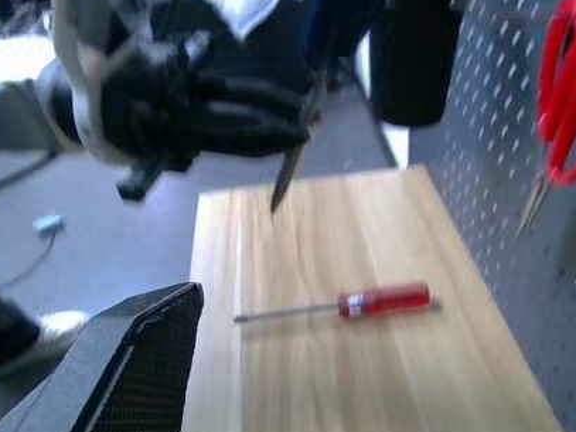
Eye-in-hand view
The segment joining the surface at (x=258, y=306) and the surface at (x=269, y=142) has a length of 252 millimetres.
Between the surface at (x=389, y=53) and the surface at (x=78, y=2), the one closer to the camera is the surface at (x=78, y=2).
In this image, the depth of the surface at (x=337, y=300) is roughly 523 millimetres.
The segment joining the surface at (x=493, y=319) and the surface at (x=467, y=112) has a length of 190 millimetres.
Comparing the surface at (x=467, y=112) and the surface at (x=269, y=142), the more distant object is the surface at (x=467, y=112).
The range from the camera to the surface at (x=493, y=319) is 477 millimetres.
